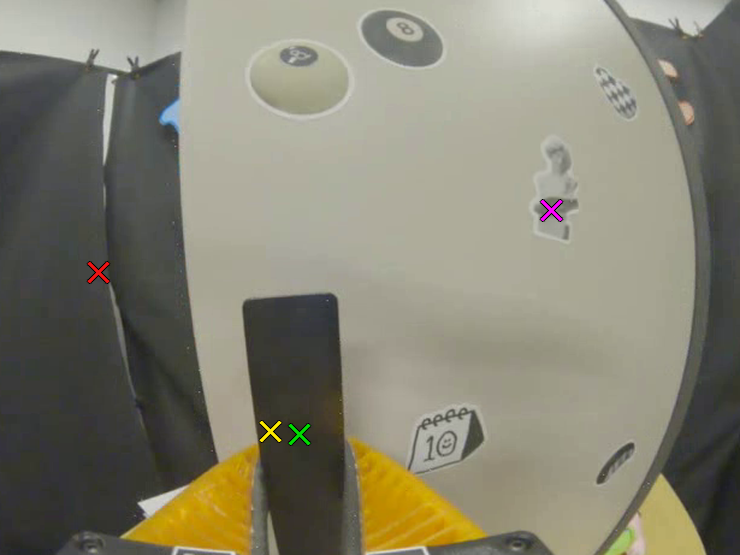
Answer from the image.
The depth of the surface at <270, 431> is 4.6 inches.
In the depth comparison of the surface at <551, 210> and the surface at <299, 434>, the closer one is the surface at <299, 434>.
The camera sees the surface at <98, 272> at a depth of 28.0 inches.
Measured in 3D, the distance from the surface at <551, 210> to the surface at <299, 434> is 6.5 inches.
